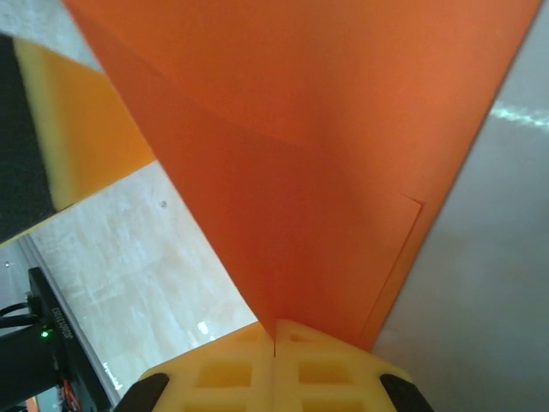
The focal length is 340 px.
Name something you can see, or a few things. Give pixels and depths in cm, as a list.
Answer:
- paper (317, 172): 8.0 cm

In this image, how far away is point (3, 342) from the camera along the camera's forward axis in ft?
0.917

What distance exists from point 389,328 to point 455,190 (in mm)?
35

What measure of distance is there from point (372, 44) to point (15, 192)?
7.1cm

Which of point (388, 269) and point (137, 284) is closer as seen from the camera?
point (388, 269)

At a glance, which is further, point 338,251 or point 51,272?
point 51,272

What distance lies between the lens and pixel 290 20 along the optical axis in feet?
0.239

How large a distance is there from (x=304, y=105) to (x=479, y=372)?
66 mm

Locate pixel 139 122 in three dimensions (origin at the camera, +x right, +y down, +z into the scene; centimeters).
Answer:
(-2.9, -1.9, 7.1)

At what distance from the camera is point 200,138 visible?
8.1 cm

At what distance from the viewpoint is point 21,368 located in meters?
0.286

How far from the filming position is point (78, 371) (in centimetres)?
28.4

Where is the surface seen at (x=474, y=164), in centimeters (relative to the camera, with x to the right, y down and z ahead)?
(3.6, -0.8, 6.1)

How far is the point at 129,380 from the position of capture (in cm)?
21.8

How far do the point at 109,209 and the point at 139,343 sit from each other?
0.079 m

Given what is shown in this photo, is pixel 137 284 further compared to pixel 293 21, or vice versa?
pixel 137 284

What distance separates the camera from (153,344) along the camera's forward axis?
0.589 feet

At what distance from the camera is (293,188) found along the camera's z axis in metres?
0.084
